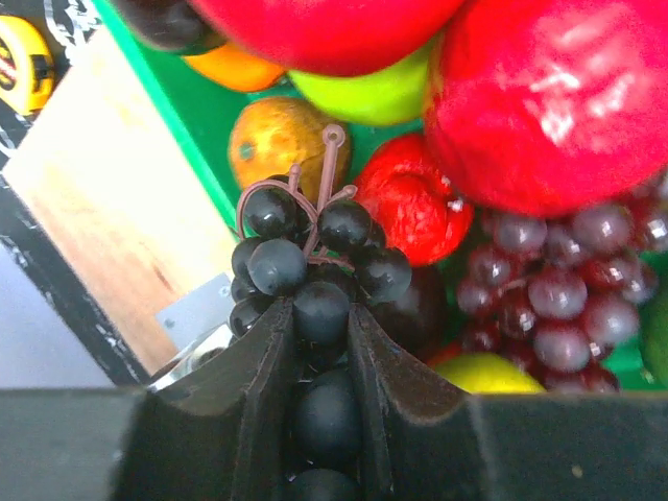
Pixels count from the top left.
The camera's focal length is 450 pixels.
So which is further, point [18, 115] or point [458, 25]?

point [18, 115]

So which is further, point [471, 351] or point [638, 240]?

point [471, 351]

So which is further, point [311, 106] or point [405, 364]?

point [311, 106]

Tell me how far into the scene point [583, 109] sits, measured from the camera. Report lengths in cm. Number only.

10.2

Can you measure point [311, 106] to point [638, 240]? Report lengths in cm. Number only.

14.1

